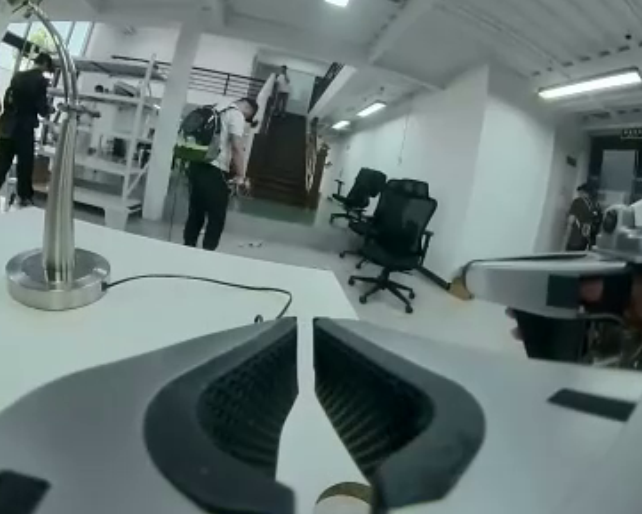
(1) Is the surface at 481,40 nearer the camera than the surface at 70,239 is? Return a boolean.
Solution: false
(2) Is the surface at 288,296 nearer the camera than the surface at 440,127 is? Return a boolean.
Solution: true
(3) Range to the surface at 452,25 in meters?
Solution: 1.96 m
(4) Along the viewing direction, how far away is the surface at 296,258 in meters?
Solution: 3.04 m
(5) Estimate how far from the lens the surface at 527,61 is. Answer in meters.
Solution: 2.16 m
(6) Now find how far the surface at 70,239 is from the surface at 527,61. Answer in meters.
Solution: 3.99 m
